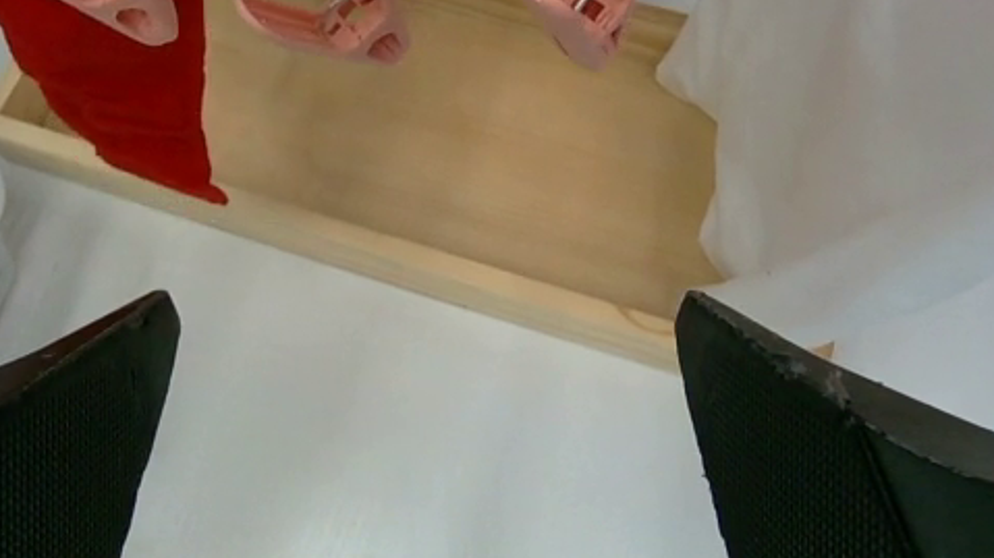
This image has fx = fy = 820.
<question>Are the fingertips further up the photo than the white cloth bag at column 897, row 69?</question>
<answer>no</answer>
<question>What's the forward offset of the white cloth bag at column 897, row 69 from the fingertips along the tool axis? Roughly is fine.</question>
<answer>167 millimetres</answer>
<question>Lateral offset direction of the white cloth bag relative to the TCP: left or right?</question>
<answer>right</answer>
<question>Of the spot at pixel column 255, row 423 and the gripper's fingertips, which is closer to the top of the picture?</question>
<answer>the gripper's fingertips</answer>
